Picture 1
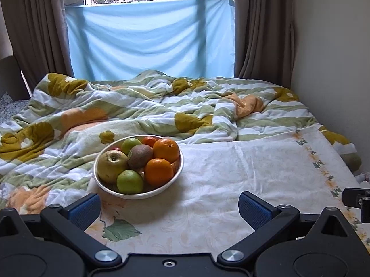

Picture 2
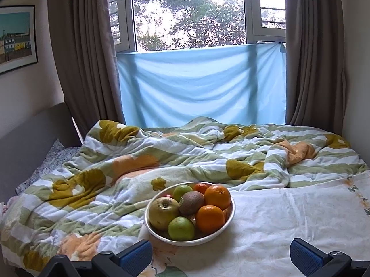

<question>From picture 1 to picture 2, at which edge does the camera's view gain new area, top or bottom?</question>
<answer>Top</answer>
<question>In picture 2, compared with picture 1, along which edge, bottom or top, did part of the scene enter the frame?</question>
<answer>Top</answer>
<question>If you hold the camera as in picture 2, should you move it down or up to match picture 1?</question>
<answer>Down</answer>
